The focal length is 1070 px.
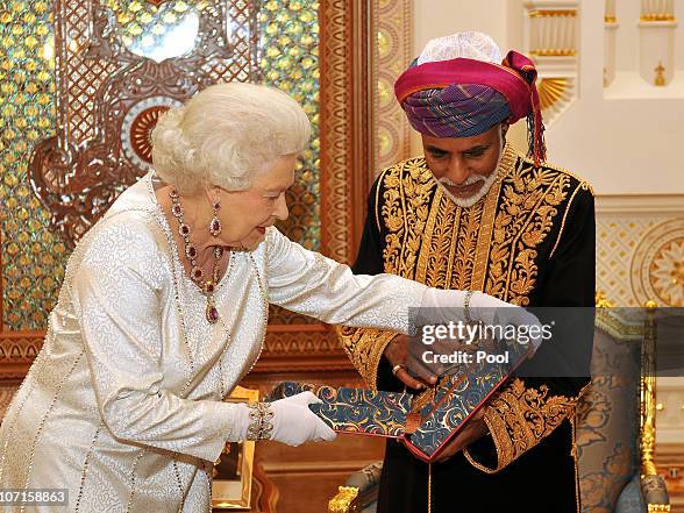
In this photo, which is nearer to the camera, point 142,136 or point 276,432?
point 276,432

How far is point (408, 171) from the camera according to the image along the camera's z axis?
296cm

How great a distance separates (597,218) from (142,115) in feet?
6.48

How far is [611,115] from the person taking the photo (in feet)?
14.3

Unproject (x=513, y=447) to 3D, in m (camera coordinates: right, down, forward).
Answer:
(0.42, 0.46, 2.59)

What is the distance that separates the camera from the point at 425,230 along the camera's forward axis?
2.85 metres

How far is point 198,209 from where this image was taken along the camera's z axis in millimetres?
2301

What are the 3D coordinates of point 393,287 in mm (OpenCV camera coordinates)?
(130, 79, 2693)

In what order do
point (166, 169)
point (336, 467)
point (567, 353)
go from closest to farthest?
point (166, 169) < point (567, 353) < point (336, 467)

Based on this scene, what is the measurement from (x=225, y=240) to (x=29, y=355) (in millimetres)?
2609

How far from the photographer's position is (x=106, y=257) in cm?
217

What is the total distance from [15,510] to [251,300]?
699mm

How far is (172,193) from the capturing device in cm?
233

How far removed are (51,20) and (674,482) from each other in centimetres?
320

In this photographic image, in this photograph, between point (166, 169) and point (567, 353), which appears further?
point (567, 353)

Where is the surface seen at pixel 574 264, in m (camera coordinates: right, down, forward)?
(0.57, 0.02, 2.64)

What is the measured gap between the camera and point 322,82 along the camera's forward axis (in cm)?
456

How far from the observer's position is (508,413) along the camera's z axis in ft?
8.58

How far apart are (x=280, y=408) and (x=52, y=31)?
9.02 ft

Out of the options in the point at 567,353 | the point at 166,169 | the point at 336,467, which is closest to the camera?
the point at 166,169

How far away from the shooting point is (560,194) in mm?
2716

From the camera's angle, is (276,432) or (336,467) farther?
(336,467)

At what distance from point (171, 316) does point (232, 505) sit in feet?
5.82
